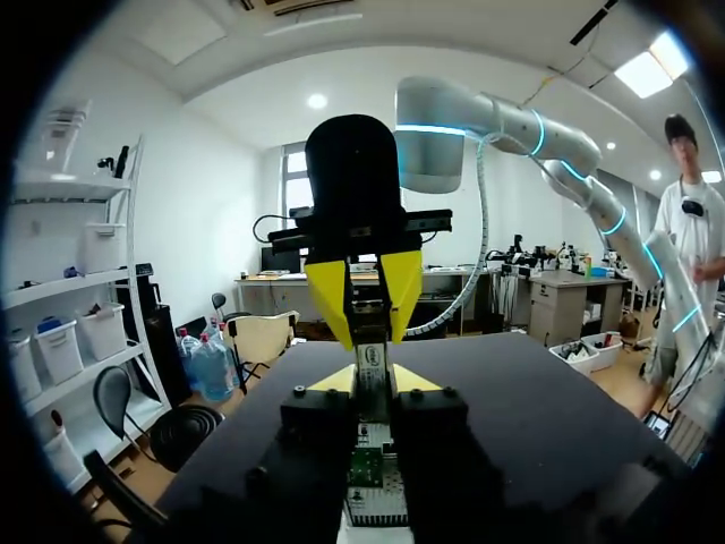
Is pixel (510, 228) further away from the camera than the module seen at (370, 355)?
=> yes
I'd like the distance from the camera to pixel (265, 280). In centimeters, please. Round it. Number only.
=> 241
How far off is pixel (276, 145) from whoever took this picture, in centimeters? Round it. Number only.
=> 286
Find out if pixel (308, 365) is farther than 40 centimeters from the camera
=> yes
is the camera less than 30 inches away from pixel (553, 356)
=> yes
